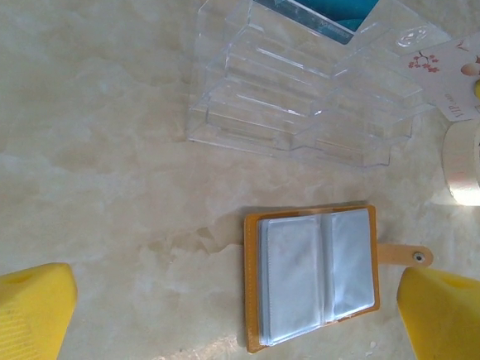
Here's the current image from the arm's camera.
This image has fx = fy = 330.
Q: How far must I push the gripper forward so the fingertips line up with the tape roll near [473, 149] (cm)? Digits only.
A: 30.0
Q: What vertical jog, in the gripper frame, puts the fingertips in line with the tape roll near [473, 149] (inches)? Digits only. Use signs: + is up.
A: -3.4
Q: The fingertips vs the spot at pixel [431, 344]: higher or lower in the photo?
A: higher
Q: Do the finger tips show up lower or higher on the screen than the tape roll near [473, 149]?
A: lower
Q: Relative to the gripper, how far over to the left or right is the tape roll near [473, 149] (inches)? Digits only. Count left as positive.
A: -11.6
